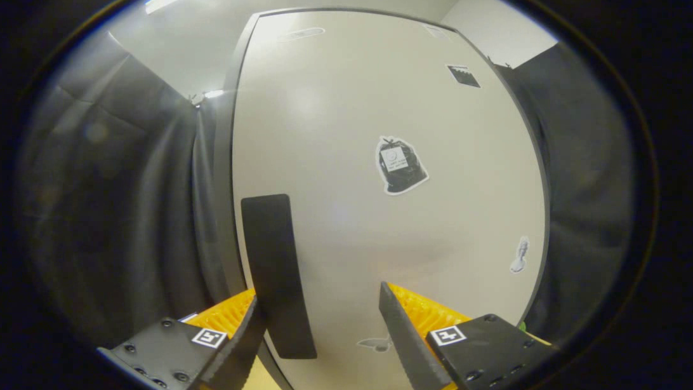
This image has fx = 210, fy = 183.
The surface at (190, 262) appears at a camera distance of 591 mm.
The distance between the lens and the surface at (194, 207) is 698 mm.
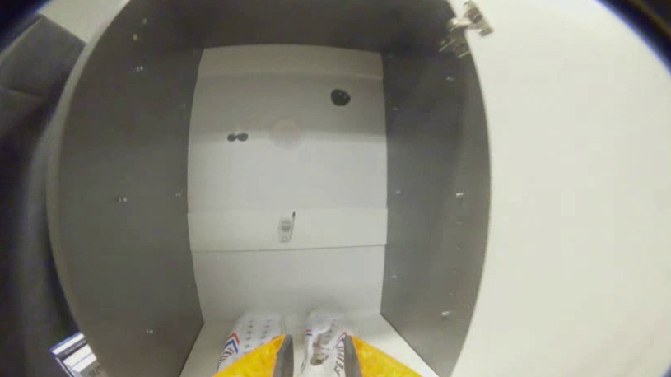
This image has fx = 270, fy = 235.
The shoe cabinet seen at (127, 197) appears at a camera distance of 209 mm.
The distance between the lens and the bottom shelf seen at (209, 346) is 314 mm.
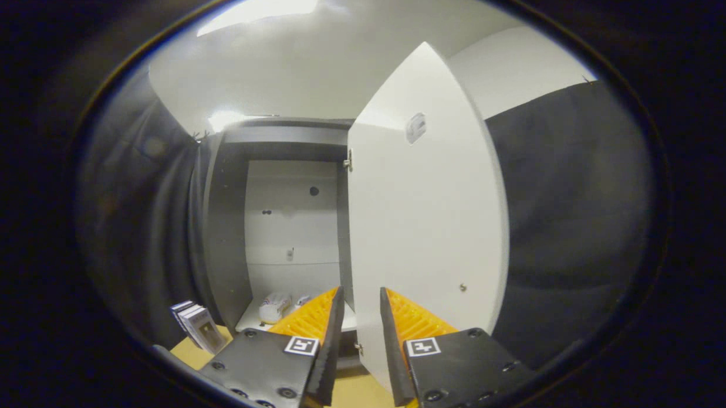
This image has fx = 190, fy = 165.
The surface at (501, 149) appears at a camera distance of 777 mm.
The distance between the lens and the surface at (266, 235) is 629 mm.
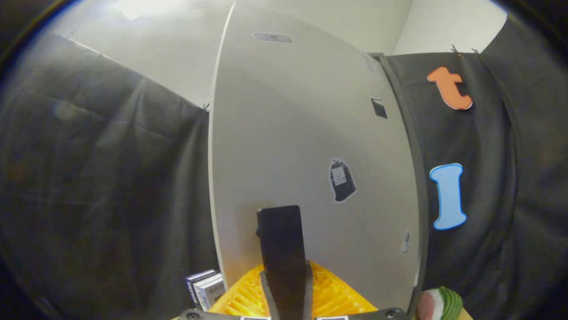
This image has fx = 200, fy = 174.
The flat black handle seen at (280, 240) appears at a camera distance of 130 mm.
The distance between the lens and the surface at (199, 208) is 958 mm.
